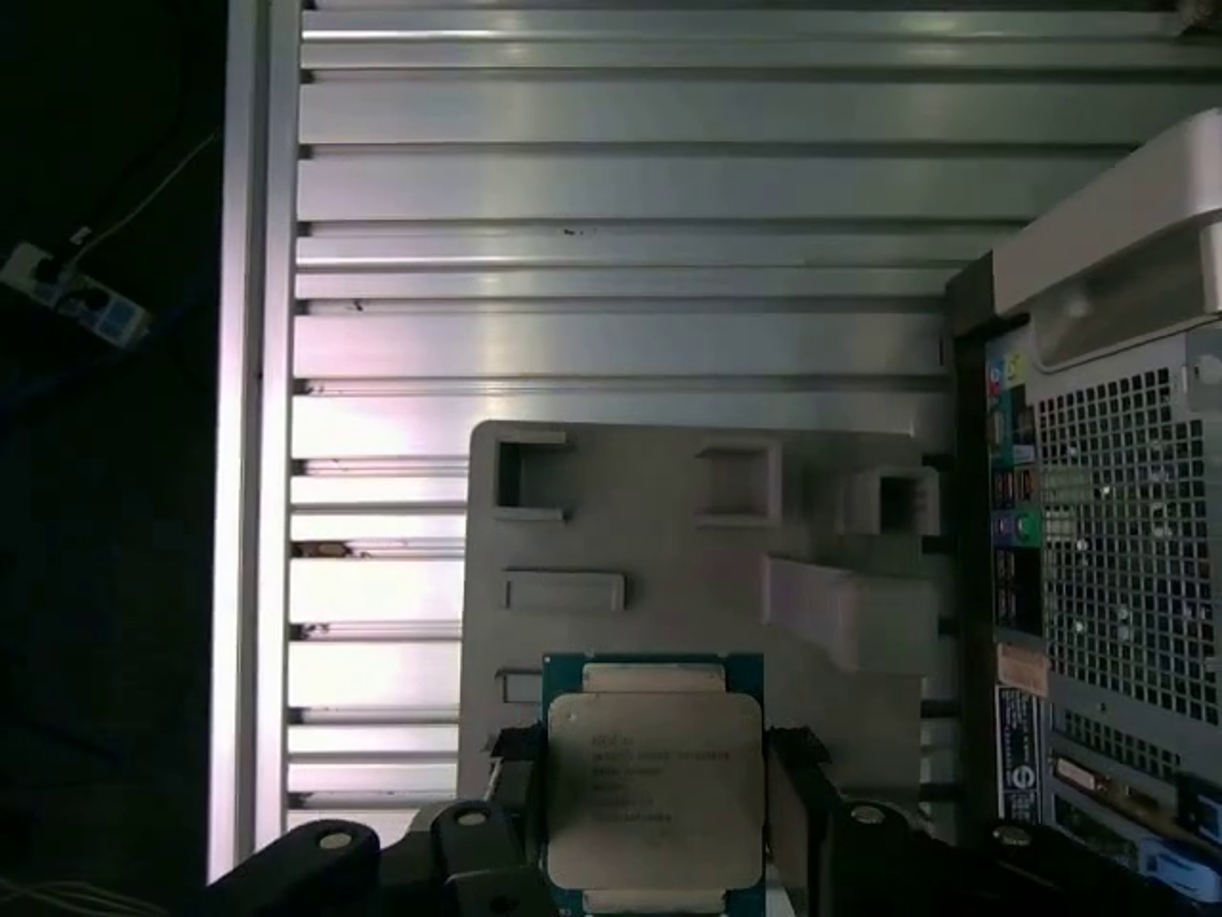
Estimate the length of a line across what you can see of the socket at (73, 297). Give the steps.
Actual size ≈ 7.1 cm
Edges: (64, 315), (87, 275)
Apparent size = √((87 − 64)² + (315 − 275)²) = 46 px
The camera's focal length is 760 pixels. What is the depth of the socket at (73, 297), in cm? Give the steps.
Distance = focal length × actual size / apparent size = 760 × 7.1 / 46 = 117.3 cm
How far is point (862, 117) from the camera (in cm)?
37.9
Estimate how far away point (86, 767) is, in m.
1.153
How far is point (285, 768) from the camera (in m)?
0.358
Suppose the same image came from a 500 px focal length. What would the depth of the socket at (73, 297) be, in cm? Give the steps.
Distance = focal length × actual size / apparent size = 500 × 7.1 / 46 = 77.2 cm
